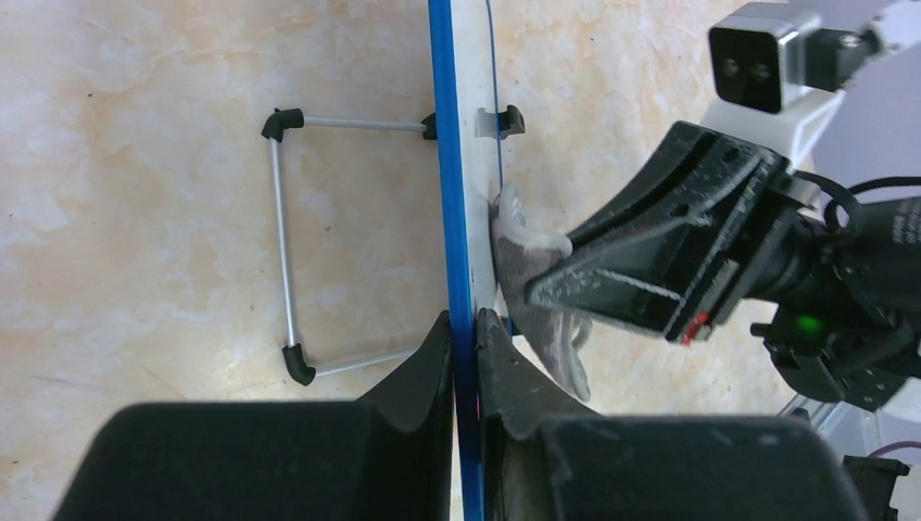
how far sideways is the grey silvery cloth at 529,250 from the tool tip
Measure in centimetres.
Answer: 2.7 cm right
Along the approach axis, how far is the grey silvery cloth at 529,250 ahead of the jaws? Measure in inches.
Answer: 2.2 in
